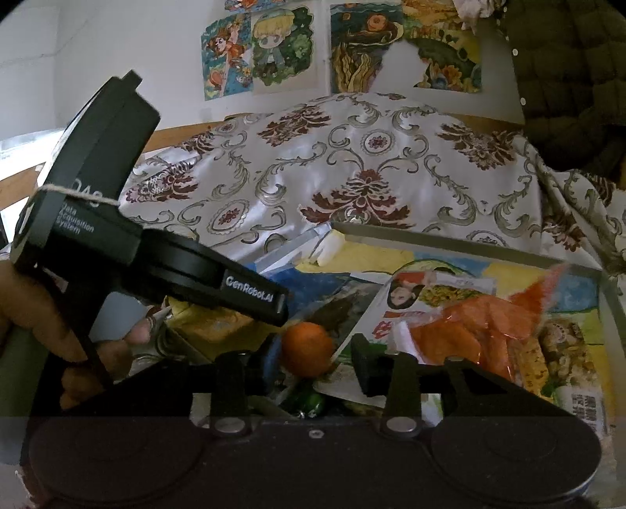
### If you measured straight from the surface at column 465, row 338 to the surface at column 266, row 63 with a ruler, what would you get?
1165mm

### Tell me the distance from the camera to the surface at column 465, row 338.
134mm

### Camera-to-surface at column 527, row 107 range?
505mm

### how far apart the surface at column 119, row 73 and the surface at column 193, row 118
706mm

### Tell me the distance from the camera to the surface at column 117, row 248.
97mm

### Depth check: which is nearer the camera, the surface at column 79, row 199 or the surface at column 266, row 63?
the surface at column 79, row 199

